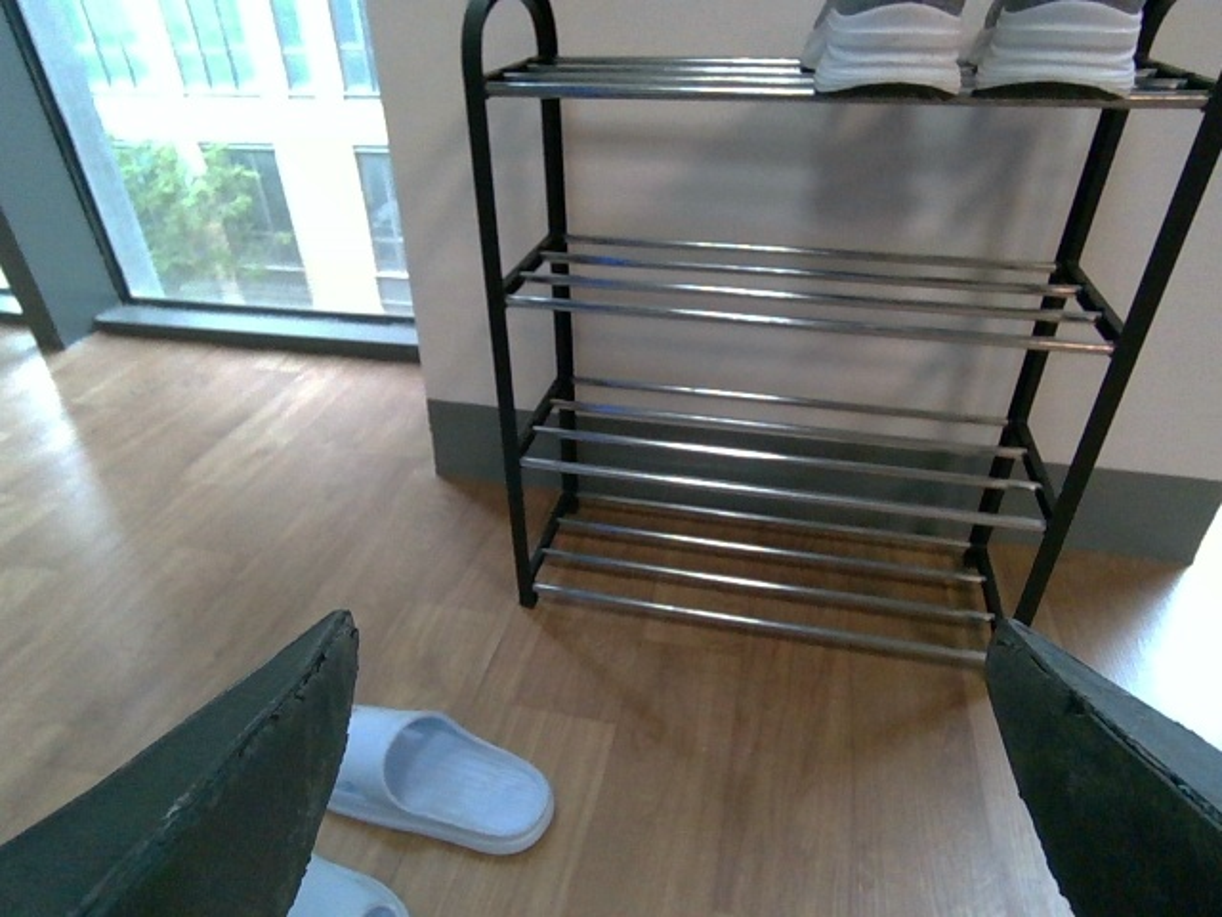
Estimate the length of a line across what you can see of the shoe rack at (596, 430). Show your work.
Actual size: about 49.4 cm
Edge pixels: (491, 332), (1146, 332)
Size in the image = 1146 - 491 = 655 px
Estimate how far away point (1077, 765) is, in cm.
8.2
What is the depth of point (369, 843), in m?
0.625
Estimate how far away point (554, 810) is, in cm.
64.8
